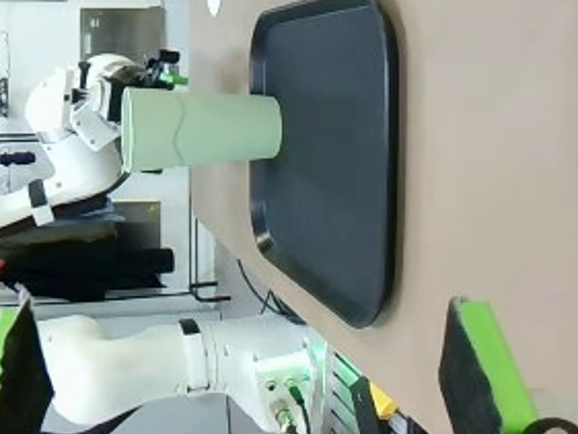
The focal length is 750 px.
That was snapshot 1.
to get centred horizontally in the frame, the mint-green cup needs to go right.
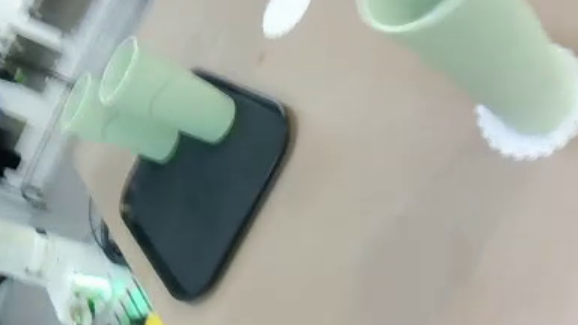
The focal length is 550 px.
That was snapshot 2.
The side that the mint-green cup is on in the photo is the left.
